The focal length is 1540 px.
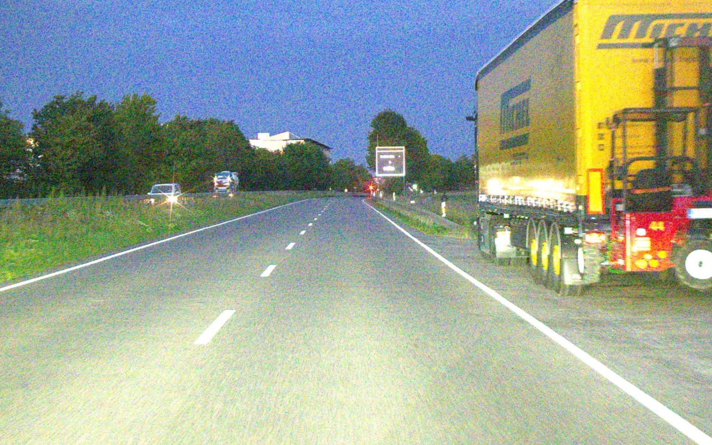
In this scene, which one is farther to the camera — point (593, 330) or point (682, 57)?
point (682, 57)

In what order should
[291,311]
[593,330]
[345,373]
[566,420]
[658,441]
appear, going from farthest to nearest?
[291,311]
[593,330]
[345,373]
[566,420]
[658,441]

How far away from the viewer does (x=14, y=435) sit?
30.4 ft

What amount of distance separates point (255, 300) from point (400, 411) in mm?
9920

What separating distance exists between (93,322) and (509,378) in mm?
6175

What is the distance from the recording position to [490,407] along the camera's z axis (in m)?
10.7

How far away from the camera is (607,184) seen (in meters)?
19.2

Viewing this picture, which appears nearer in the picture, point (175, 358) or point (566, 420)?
point (566, 420)

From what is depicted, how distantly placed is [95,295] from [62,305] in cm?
186

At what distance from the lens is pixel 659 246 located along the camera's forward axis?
1802 centimetres

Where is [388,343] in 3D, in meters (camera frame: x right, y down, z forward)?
(0.31, 1.17, 14.95)

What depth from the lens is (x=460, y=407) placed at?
1071 cm

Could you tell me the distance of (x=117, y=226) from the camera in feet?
129

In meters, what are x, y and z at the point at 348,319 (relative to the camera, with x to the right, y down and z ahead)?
(-0.09, 1.10, 17.52)

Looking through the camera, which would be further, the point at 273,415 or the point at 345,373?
the point at 345,373

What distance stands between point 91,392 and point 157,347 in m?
3.23

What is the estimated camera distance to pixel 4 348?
1413 centimetres

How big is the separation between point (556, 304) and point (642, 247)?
2337mm

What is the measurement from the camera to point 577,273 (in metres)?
21.4

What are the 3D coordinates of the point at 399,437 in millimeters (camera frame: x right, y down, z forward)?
(262, 1295, 9360)

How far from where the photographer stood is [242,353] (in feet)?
45.8

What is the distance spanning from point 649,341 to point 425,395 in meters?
4.90

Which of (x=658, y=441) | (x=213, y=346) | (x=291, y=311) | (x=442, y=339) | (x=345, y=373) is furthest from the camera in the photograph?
(x=291, y=311)
